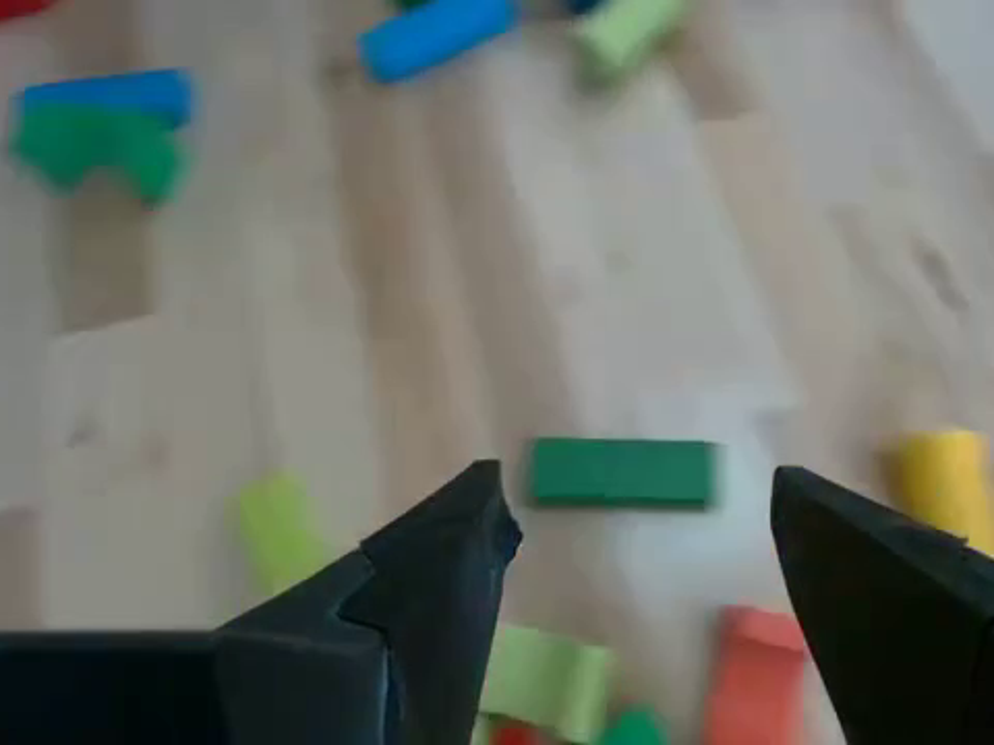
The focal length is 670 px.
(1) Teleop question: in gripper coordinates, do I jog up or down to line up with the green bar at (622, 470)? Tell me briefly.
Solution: Go down.
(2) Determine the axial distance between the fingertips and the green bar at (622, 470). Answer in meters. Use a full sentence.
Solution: Counting only the direction the gripper points, the green bar at (622, 470) is ahead of the jaw tips by 0.132 meters.
